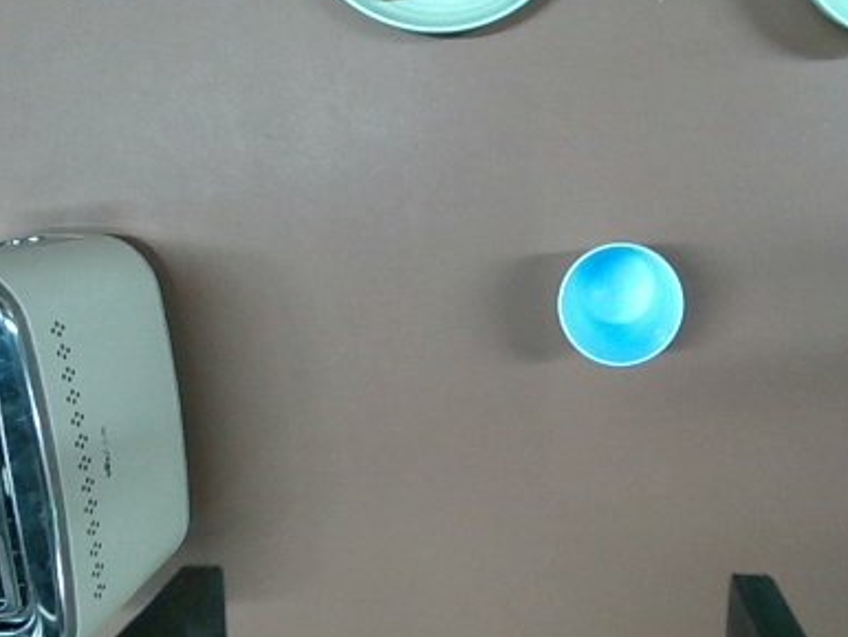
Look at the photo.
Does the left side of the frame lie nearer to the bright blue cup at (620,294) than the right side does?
no
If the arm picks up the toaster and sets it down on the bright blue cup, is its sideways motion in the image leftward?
no
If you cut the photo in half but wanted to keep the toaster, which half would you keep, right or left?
left
